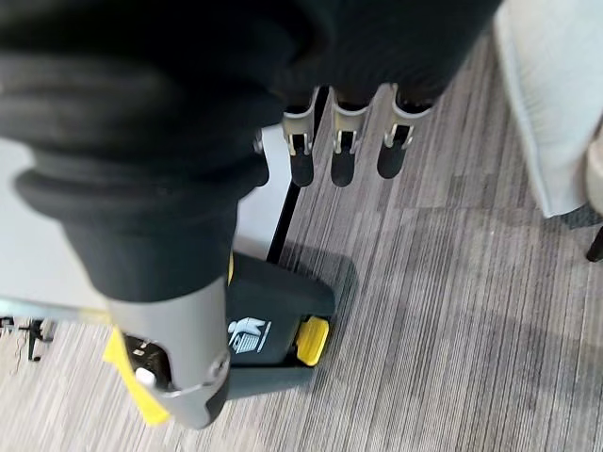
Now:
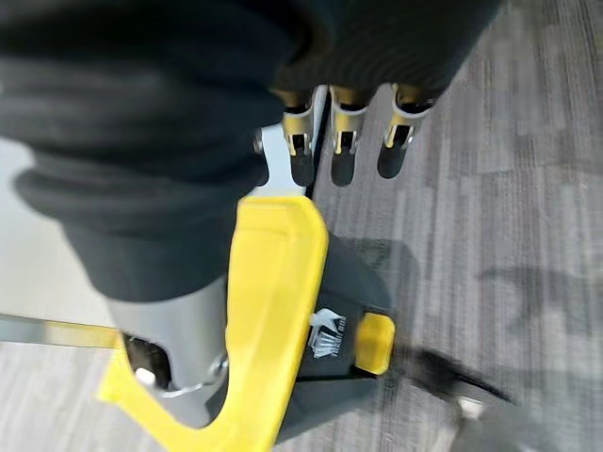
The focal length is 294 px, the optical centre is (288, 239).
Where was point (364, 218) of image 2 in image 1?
[326, 235]
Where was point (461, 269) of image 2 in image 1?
[386, 290]
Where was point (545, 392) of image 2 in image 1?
[423, 398]
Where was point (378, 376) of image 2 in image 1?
[311, 366]
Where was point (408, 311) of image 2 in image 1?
[344, 318]
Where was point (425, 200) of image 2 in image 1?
[373, 225]
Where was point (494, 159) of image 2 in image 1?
[431, 195]
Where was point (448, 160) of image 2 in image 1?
[396, 192]
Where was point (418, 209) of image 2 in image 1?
[366, 233]
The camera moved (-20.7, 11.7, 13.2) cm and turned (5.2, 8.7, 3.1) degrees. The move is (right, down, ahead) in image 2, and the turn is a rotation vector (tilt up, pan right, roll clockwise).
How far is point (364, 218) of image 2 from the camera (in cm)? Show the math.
In image 1: (326, 235)
Lens distortion: small
Without the rotation = (326, 235) rotated by (-5.2, -8.7, -3.1) degrees = (282, 261)
Shift in x = 282 - 364 = -82 px
Pixels from centre = 282 - 288 = -6 px
Depth = (focal length · move right - pixels from centre · move ahead) / shift = (294 · (-20.7) - (-6) · 13.2) / (-82) = (-6085.8 - (-79.2)) / (-82) = -6006.6 / (-82) = 73.3 cm
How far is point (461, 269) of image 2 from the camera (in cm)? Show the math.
In image 1: (386, 290)
Lens distortion: small
Without the rotation = (386, 290) rotated by (-5.2, -8.7, -3.1) degrees = (343, 311)
Shift in x = 343 - 461 = -118 px
Pixels from centre = 343 - 288 = 55 px
Depth = (focal length · move right - pixels from centre · move ahead) / shift = (294 · (-20.7) - 55 · 13.2) / (-118) = (-6085.8 - 726) / (-118) = -6811.8 / (-118) = 57.7 cm
